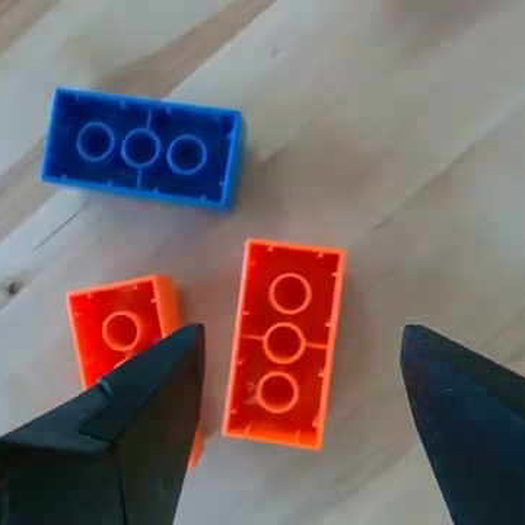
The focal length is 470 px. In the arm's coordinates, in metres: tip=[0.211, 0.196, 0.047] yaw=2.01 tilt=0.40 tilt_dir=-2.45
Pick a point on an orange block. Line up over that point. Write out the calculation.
Orange block: pixel (292, 271)
Going straight down, the gripper lands at: (314, 333)
Gap right in the picture: about -0.007 m
Gap up in the picture: about 0.020 m
Picture right, in the arm's axes = (cos(yaw), sin(yaw)) = (cos(2.01), sin(2.01)) = (-0.425, 0.905)
Picture up, in the arm's axes = (-sin(yaw), cos(yaw)) = (-0.905, -0.425)
Move = gap right * picture right + gap up * picture up = -0.007 * (-0.425, 0.905) + 0.020 * (-0.905, -0.425) = (-0.015, -0.015) m
New position = tip + move = (0.211, 0.196) + (-0.015, -0.015) = (0.196, 0.181) m
Distance to move = sqrt((-0.015)^2 + (-0.015)^2) = 0.021 m
Lined up before the move (within 0.02 m)? 0.021 >= 0.02, so no
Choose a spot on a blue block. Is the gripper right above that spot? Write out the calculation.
Blue block: pixel (134, 146)
Going straight down, the gripper lands at: (314, 333)
Gap right in the picture: about -0.059 m
Gap up in the picture: about 0.062 m
Picture right, in the arm's axes = (cos(yaw), sin(yaw)) = (cos(2.01), sin(2.01)) = (-0.425, 0.905)
Picture up, in the arm's axes = (-sin(yaw), cos(yaw)) = (-0.905, -0.425)
Move = gap right * picture right + gap up * picture up = -0.059 * (-0.425, 0.905) + 0.062 * (-0.905, -0.425) = (-0.031, -0.080) m
New position = tip + move = (0.211, 0.196) + (-0.031, -0.080) = (0.180, 0.116) m
Distance to move = sqrt((-0.031)^2 + (-0.080)^2) = 0.086 m
Lined up (within 0.02 m)? 0.086 >= 0.02, so no
